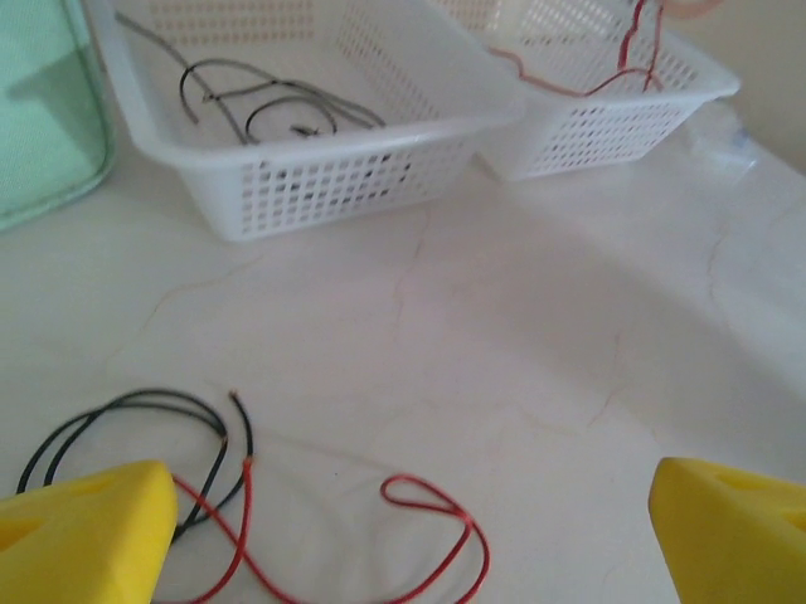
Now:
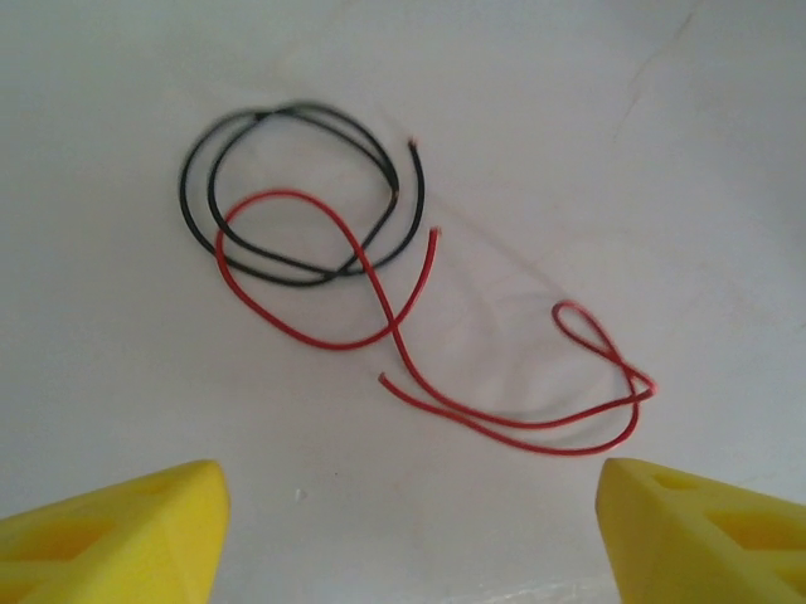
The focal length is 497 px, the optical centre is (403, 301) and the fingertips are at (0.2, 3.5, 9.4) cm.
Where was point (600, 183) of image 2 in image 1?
[395, 372]
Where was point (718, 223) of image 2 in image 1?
[496, 370]
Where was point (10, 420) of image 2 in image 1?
out of view
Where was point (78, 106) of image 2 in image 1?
out of view
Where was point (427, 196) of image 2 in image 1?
[254, 432]
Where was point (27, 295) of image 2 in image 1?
out of view
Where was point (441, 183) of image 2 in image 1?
[264, 417]
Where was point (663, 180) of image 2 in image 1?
[443, 353]
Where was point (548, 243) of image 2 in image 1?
[367, 433]
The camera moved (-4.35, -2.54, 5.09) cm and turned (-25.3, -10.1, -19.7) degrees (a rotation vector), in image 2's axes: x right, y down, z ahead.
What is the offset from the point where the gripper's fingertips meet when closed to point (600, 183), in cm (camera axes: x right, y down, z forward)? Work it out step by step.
Same point in image 1: (395, 372)
Lens distortion: small
With the camera's turn undone = (395, 372) rotated by (25.3, 10.1, 19.7) degrees = (499, 160)
Disparity in x = 499 − 600 = -101 px
Pixels from centre = 499 − 403 = 96 px
Depth = (focal length × move right − pixels from centre × move ahead) / disparity = (497 × (-4.35) − 96 × 5.09) / (-101) = (-2161.95 − 488.64) / (-101) = -2650.59 / (-101) = 26.2 cm
Right of the camera = (x − centre x) × depth / focal length = (600 − 403) × 26.2 / 497 = 10.4 cm
Down from the camera = (y − centre y) × depth / focal length = (183 − 301) × 26.2 / 497 = -6.2 cm
From the fingertips = (right, down, depth) − fingertips = (10.4, -6.2, 26.2) − (0.2, 3.5, 9.4) = (10.2, -9.7, 16.8) cm
Is that point where the fingertips would close? no
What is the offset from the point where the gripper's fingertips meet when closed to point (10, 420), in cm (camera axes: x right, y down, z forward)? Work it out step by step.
Same point in image 1: out of view, so can't triangulate
Depth ≈ 19.3 cm
Right of the camera ≈ -15.5 cm
Down from the camera ≈ 4.7 cm
From the fingertips = (right, down, depth) − fingertips = (-15.5, 4.7, 19.3) − (0.2, 3.5, 9.4) = (-15.7, 1.2, 9.9) cm
Is that point where the fingertips would close? no
